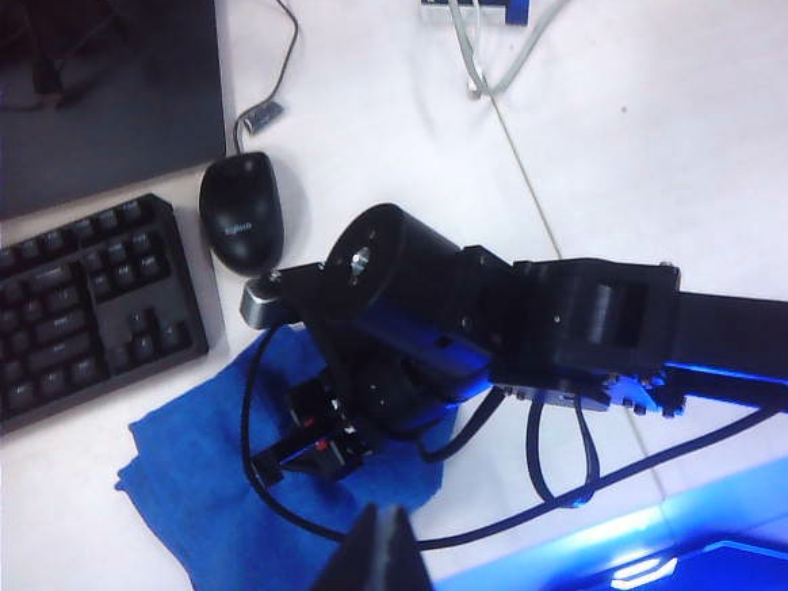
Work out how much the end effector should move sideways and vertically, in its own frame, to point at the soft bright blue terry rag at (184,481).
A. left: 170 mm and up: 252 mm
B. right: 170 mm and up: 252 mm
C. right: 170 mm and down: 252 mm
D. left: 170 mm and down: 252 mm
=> D.
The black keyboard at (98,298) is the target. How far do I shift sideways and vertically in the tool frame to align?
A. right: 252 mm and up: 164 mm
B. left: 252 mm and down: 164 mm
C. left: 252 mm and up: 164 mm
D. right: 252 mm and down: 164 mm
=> B.
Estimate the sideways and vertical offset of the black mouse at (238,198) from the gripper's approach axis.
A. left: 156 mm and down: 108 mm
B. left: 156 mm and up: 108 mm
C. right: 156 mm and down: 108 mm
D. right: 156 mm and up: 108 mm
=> A.
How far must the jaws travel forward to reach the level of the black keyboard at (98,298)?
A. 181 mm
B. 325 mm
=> B.
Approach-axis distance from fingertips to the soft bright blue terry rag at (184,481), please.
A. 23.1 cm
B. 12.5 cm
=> A.
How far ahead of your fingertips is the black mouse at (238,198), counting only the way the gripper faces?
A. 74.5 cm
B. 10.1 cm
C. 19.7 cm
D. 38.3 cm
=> D.
